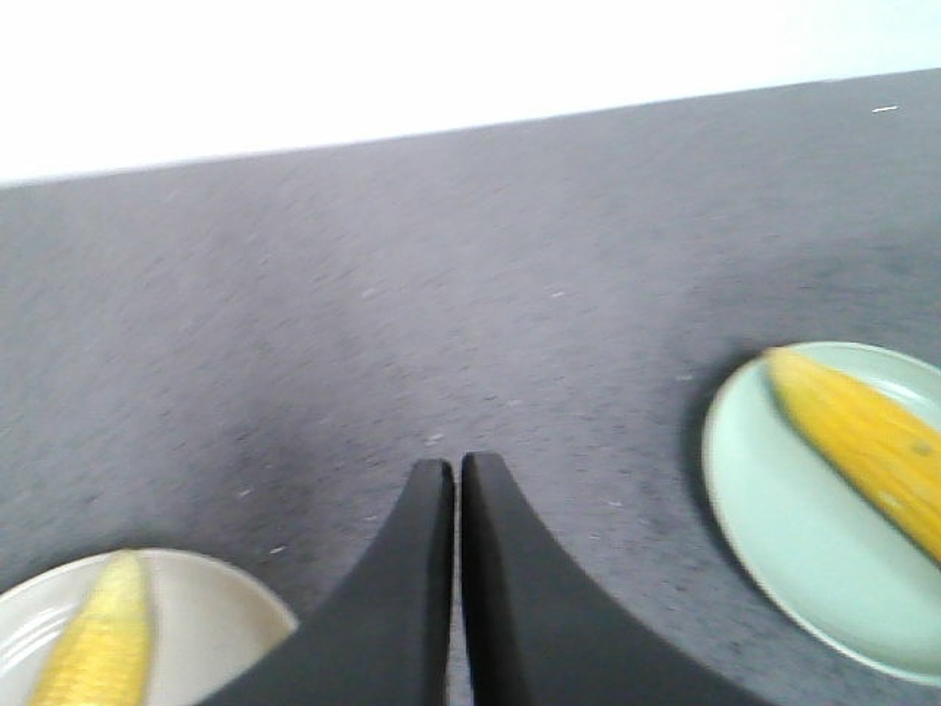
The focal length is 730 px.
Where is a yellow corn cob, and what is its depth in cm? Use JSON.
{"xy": [884, 449], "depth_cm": 37.9}
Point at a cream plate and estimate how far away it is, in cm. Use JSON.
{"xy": [216, 617], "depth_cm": 33.1}
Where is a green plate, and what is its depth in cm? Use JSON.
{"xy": [812, 543], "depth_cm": 38.3}
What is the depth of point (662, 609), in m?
0.363
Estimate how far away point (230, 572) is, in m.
0.335
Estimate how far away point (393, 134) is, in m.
0.573
